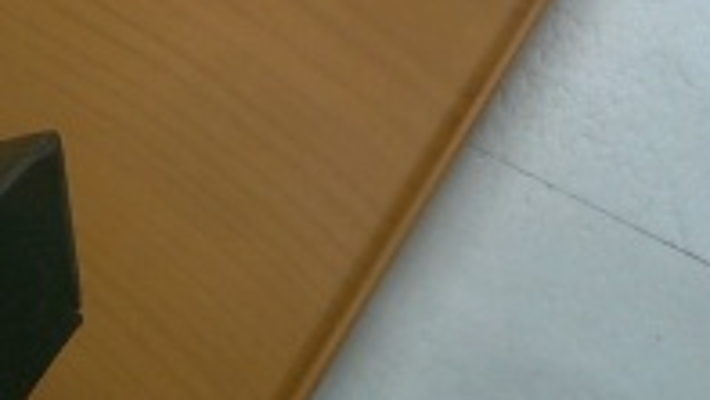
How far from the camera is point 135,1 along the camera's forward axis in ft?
0.686

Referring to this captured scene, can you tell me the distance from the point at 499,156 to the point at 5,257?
0.127 m

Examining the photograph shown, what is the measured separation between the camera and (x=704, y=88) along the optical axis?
0.182m

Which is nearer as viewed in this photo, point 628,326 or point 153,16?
point 628,326

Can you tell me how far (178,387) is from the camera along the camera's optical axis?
0.174 meters

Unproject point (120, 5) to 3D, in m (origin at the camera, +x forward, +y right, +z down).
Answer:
(0.210, -0.063, -0.053)

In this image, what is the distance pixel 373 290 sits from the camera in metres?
0.166

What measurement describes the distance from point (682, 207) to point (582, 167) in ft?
0.078

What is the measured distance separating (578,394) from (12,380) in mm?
119

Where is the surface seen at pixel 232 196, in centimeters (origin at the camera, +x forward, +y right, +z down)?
(18.7, -2.9, -0.1)

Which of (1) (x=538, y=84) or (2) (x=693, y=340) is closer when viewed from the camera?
(2) (x=693, y=340)

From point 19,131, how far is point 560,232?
136mm

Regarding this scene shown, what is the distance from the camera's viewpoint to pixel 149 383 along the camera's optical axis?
175mm

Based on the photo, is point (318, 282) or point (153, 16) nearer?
point (318, 282)

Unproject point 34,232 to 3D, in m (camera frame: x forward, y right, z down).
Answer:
(0.083, -0.033, 0.003)

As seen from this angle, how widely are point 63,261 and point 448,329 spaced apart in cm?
10.2

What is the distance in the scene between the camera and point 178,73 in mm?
200

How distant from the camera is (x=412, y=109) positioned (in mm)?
187

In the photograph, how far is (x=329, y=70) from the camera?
0.193 meters

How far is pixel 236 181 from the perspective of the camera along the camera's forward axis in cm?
18.8
